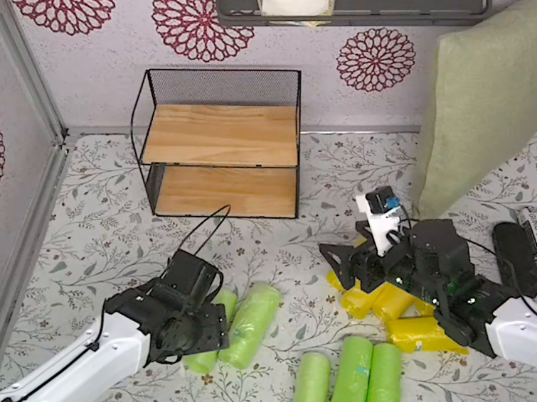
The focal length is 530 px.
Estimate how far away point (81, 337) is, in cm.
55.3
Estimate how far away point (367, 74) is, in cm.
118.5
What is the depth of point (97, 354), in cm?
53.4
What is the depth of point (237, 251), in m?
1.031
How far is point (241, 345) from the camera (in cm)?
87.5
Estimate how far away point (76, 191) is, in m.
1.128
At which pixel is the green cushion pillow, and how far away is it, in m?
(498, 75), 0.859 m
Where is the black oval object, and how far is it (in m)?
(520, 238), 1.024 m
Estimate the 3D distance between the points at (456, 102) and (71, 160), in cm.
83.6
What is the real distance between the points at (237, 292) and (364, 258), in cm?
33.1
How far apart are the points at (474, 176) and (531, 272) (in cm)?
20.1
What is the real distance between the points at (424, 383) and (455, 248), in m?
0.351
